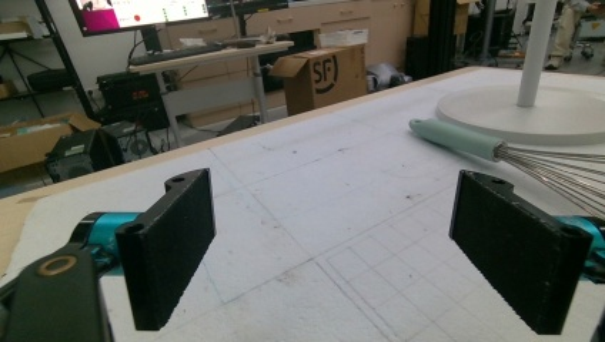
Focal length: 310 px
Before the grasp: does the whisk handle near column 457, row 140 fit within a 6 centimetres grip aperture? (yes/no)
Yes.

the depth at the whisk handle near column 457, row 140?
0.314 metres from the camera.

